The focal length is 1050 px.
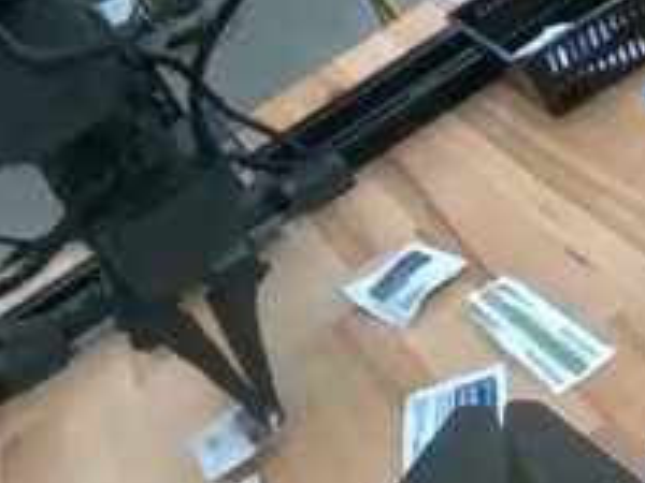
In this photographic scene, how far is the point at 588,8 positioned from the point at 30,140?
0.427m

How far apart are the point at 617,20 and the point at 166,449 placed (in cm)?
34.4

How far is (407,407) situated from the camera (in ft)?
1.573

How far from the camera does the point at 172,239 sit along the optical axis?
1.438 ft

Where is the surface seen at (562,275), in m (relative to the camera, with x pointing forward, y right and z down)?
(0.499, 0.117, 0.017)

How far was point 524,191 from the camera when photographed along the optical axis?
0.571m

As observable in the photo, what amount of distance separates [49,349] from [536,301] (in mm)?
223

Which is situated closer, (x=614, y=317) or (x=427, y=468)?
(x=427, y=468)

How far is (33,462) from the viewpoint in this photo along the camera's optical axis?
1.959 ft

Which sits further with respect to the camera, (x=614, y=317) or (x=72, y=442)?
(x=72, y=442)

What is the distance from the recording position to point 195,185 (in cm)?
43.0

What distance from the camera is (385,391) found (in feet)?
1.626

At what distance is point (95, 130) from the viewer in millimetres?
436

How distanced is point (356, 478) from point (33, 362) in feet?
0.491

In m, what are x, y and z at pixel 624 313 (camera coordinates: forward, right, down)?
(0.457, 0.135, 0.033)

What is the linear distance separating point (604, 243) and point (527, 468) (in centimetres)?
43.4

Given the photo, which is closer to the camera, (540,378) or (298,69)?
(540,378)

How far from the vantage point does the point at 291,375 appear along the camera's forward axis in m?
0.542

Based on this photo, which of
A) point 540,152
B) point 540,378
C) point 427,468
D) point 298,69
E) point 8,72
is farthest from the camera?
point 298,69

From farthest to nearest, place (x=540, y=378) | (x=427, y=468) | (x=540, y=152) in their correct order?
(x=540, y=152)
(x=540, y=378)
(x=427, y=468)

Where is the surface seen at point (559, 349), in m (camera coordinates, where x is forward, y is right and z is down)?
(0.459, 0.106, 0.048)

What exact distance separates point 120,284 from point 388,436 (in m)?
0.137

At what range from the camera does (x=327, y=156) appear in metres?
0.667
